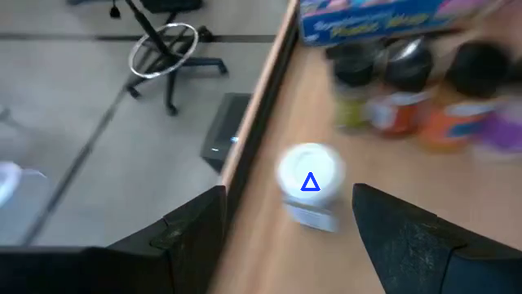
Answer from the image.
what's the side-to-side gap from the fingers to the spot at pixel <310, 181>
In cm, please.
The sideways correction needed to align the end effector with the spot at pixel <310, 181> is 2.3 centimeters right.
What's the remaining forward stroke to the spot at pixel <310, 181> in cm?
For the fingertips to be even with the spot at pixel <310, 181>, the arm must advance 7.0 centimeters.
